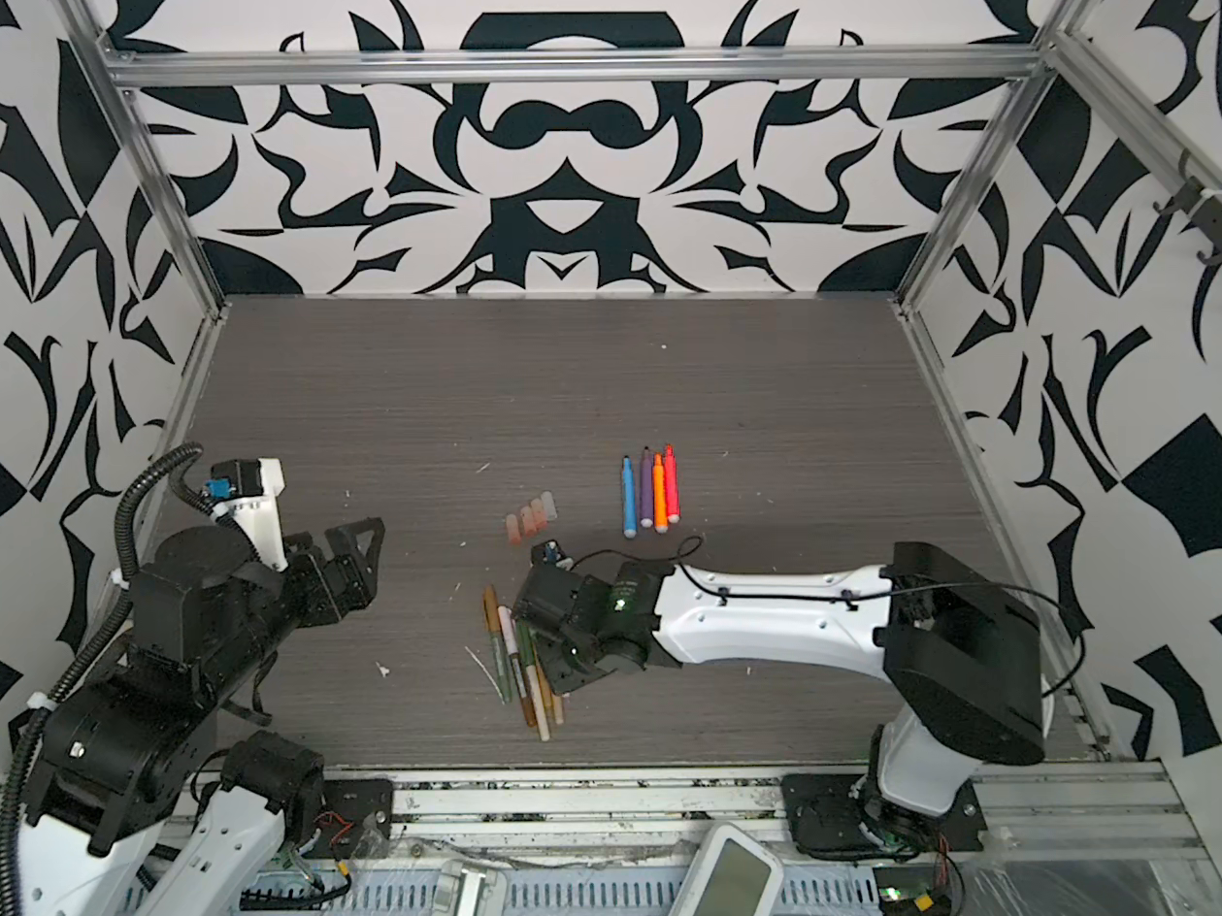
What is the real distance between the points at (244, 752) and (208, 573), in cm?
30.5
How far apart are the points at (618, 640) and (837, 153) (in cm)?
81.4
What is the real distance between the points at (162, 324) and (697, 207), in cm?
83.4
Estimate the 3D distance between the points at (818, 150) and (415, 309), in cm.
67.9
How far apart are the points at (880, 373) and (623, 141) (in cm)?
54.6
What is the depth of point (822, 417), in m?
1.091
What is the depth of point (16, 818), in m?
0.421
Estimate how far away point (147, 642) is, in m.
0.461
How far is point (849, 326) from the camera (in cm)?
122.1
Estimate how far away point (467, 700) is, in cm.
83.7
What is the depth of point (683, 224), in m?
1.168
